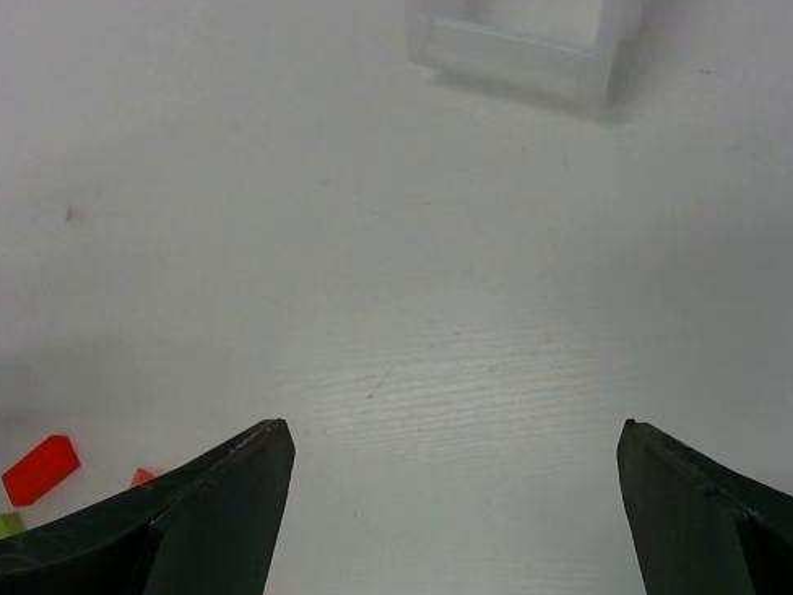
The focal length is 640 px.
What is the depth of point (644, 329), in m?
0.345
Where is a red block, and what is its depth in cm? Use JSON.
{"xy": [54, 460], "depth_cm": 42.1}
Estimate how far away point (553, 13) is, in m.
0.385
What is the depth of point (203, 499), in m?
0.099
